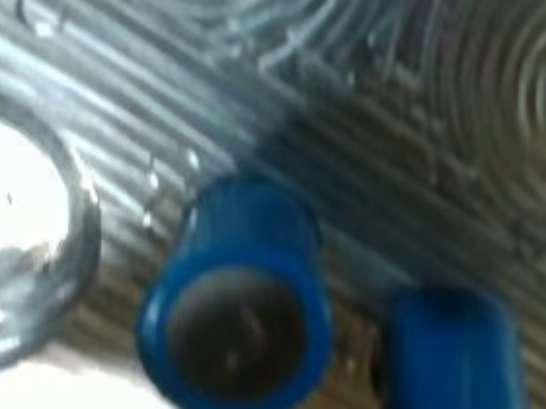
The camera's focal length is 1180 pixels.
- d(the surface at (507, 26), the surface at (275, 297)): 0.057 m
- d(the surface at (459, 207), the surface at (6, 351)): 0.062 m
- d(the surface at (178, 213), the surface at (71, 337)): 0.022 m
